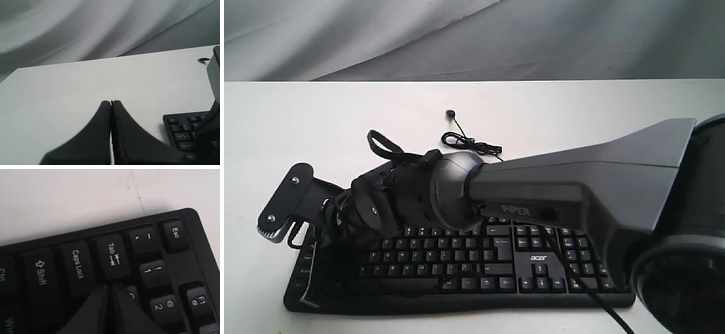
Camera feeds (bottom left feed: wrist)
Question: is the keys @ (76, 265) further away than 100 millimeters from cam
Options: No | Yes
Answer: Yes

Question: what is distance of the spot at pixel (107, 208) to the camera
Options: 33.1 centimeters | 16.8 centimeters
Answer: 16.8 centimeters

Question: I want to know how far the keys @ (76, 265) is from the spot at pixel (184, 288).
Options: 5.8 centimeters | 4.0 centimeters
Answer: 5.8 centimeters

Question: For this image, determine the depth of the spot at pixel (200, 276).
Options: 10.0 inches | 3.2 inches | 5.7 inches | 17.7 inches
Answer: 5.7 inches

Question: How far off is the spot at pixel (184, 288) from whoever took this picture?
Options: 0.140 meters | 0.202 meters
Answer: 0.140 meters

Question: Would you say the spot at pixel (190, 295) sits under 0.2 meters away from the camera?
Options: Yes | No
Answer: Yes

